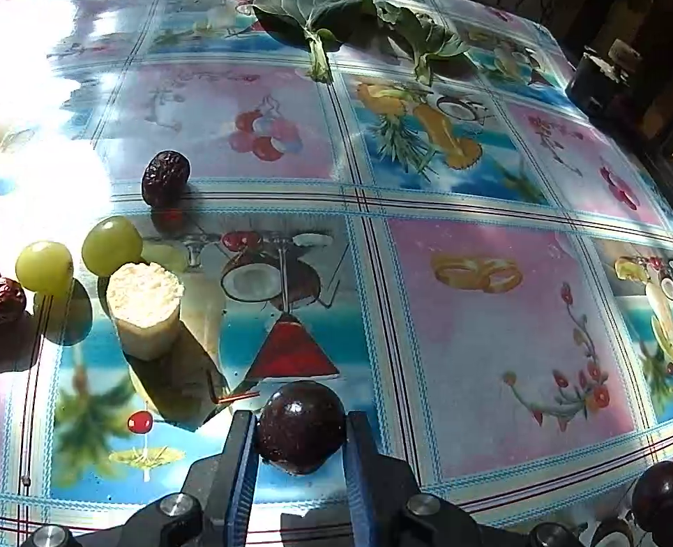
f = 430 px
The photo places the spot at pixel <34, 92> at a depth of 9.1 in.
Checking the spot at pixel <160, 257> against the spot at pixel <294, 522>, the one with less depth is the spot at pixel <294, 522>.
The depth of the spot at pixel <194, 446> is 5.3 in.
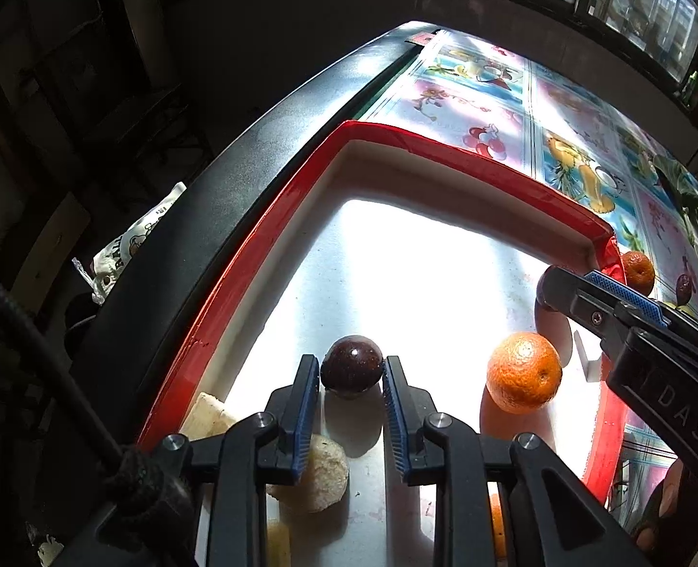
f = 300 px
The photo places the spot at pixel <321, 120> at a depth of 8.5 in.
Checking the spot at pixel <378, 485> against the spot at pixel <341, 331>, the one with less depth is the spot at pixel <378, 485>.
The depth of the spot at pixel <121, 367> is 5.0 in.
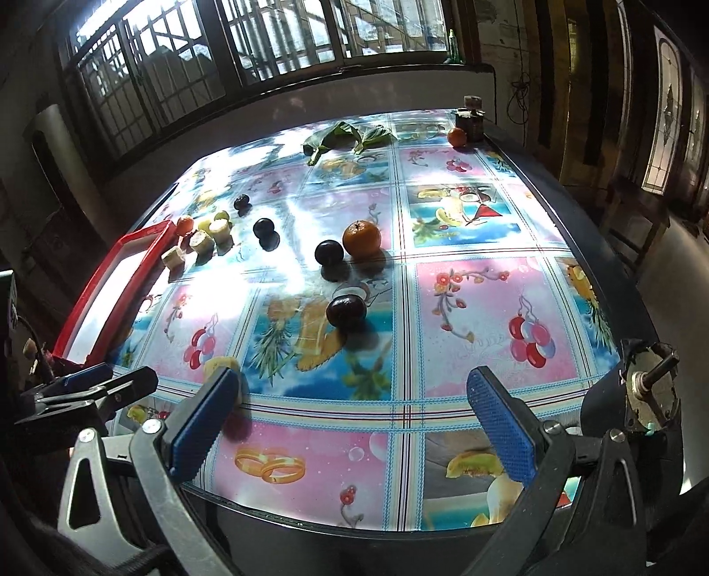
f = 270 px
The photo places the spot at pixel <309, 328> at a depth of 8.9 in.
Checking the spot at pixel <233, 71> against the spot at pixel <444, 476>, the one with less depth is the spot at pixel <444, 476>.
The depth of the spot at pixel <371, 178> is 14.9 in.
